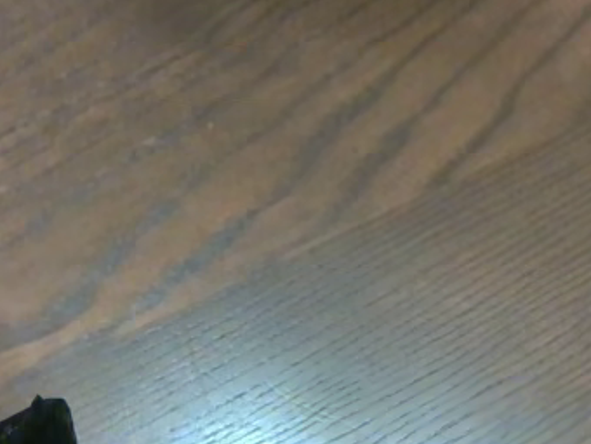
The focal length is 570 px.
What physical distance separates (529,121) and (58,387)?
0.222 m

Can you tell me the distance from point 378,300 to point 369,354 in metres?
0.023

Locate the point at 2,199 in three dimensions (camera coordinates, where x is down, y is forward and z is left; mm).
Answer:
(-9, 235, 115)

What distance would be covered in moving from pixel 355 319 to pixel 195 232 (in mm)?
74

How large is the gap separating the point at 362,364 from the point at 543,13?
0.161 metres

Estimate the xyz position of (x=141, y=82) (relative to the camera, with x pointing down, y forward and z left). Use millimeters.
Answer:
(-54, 229, 59)

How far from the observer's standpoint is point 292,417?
23.7cm

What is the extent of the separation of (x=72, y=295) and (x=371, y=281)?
121mm

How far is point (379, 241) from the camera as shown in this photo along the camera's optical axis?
0.752 feet

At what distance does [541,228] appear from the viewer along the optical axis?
0.226 m

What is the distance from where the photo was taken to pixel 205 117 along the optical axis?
0.750ft

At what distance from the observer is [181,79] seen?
0.228m

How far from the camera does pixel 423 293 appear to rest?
0.755 feet

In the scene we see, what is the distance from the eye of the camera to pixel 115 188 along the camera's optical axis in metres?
0.233

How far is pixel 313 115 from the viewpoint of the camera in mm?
226

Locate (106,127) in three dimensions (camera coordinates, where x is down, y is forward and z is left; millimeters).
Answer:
(-37, 231, 73)

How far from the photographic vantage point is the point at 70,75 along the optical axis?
230mm

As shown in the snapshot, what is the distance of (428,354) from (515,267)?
5.2 centimetres
